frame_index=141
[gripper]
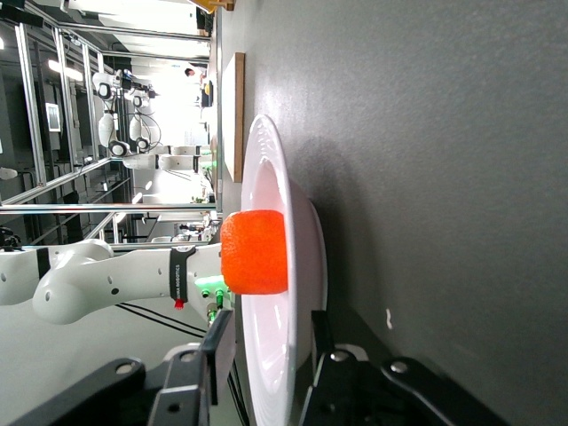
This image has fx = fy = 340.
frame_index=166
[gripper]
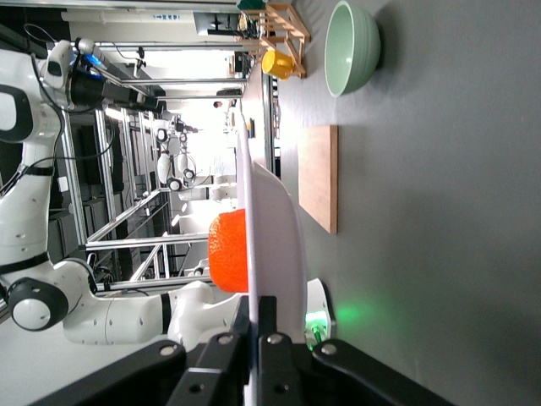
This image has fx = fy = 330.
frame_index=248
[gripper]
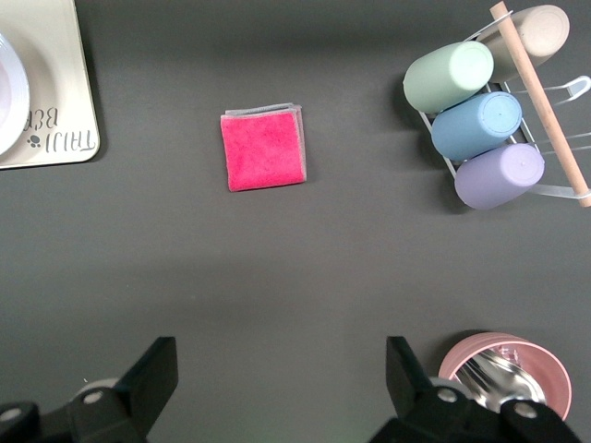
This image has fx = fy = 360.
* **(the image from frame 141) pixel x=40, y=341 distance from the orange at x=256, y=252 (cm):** 87.3
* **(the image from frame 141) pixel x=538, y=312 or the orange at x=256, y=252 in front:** pixel x=538, y=312
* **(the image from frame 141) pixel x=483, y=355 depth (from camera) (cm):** 9.1
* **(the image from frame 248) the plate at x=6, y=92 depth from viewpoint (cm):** 51.8
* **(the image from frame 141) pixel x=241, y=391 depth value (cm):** 68.0
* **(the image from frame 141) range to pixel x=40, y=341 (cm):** 82.0
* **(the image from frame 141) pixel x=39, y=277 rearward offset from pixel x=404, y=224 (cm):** 58.8
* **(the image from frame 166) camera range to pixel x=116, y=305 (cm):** 78.1
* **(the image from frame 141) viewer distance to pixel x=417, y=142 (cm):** 11.9
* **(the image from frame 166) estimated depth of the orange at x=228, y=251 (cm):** 23.5
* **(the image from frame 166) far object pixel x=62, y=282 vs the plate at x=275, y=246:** pixel x=62, y=282
